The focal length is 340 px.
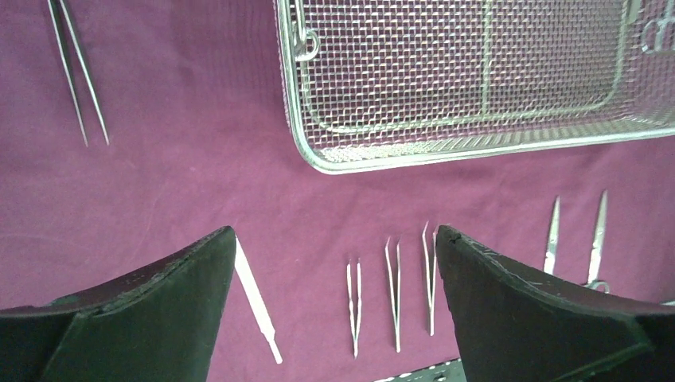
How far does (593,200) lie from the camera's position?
356 mm

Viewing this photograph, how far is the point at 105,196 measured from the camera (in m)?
0.230

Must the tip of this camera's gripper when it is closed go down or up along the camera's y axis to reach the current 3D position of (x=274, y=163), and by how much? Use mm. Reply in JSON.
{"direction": "up", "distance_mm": 39}

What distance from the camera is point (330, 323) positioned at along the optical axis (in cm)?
30.1

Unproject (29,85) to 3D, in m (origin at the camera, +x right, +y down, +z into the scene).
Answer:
(-0.188, -0.065, 0.205)

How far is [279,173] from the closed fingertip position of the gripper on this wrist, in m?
0.123

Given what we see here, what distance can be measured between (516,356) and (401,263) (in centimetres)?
22.6

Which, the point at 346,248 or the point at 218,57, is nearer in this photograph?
the point at 218,57

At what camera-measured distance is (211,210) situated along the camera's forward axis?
252mm

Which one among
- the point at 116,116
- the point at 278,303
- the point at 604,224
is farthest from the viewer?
the point at 604,224

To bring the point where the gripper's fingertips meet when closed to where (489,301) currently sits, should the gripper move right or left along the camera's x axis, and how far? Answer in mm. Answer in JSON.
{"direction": "right", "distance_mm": 44}

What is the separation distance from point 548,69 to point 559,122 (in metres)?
0.052

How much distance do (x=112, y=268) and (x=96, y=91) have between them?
0.122m

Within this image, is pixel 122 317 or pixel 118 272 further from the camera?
pixel 118 272

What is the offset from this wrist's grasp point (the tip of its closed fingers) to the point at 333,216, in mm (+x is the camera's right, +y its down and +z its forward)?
(-3, 2, 130)

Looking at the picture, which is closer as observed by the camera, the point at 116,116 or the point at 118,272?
the point at 116,116

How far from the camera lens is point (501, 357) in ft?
0.298

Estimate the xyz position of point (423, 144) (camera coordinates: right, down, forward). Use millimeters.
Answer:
(63, -36, 256)

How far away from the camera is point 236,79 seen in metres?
0.237

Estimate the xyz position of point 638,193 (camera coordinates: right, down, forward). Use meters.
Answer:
(0.330, 0.001, 0.373)

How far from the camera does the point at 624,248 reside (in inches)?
15.18

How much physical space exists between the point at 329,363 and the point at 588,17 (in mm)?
391

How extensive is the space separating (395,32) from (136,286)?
0.247m

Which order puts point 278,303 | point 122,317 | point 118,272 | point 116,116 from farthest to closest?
point 278,303 > point 118,272 > point 116,116 > point 122,317

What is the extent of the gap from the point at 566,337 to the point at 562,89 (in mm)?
324

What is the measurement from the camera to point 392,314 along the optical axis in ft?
1.037

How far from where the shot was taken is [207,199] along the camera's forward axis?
0.249 metres
